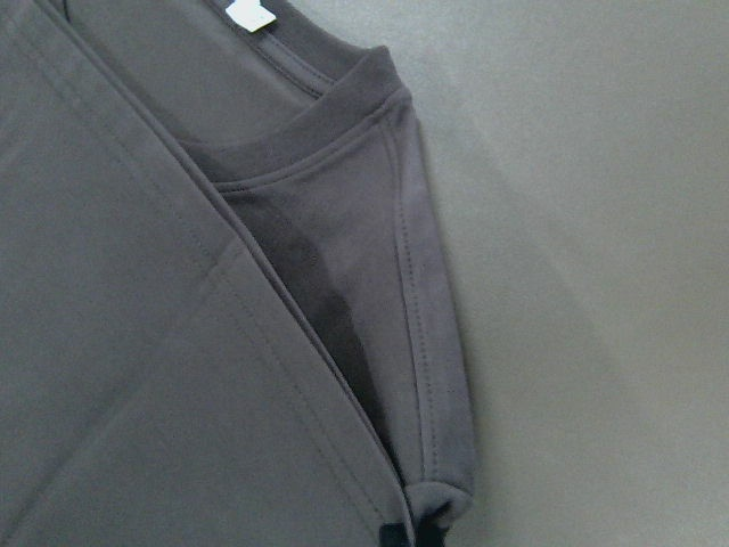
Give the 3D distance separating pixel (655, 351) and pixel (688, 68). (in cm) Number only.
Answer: 10.2
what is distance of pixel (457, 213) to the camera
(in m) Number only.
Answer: 0.200
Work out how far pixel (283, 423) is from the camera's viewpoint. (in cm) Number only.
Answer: 19.8
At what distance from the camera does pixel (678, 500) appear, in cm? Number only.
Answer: 18.1
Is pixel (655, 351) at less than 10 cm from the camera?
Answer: no
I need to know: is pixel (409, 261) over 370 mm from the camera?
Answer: no
